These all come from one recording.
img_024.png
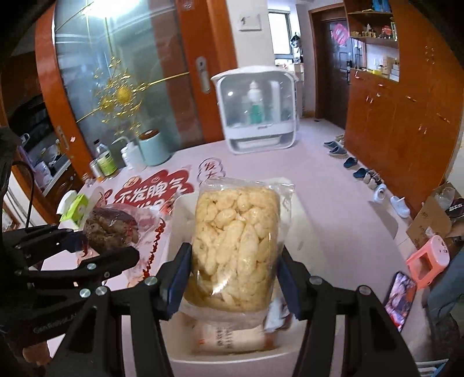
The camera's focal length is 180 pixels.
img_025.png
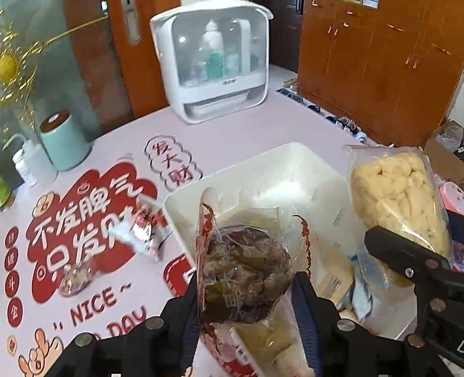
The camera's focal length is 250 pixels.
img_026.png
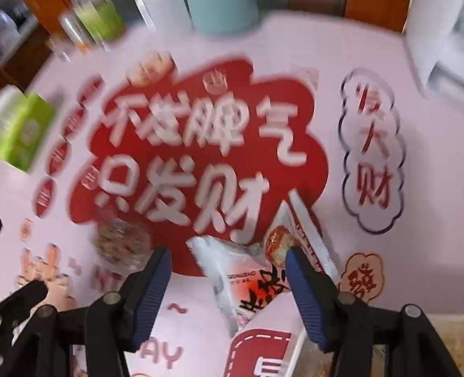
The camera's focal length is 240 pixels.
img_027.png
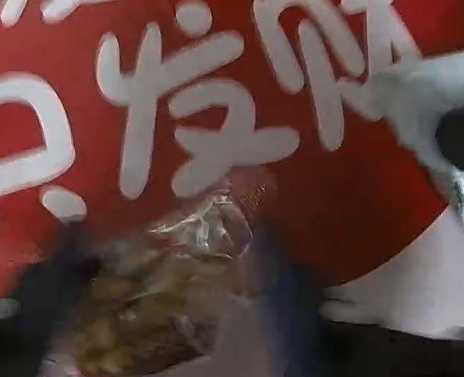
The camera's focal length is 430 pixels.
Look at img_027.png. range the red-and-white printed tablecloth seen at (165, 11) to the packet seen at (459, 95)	12 cm
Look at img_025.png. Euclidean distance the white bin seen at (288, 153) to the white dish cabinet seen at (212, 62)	31 cm
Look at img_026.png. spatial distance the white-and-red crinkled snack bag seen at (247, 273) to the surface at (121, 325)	11 cm
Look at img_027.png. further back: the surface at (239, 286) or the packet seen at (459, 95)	the surface at (239, 286)
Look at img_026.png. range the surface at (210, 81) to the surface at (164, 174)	14 cm
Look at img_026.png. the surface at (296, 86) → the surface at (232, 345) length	31 cm
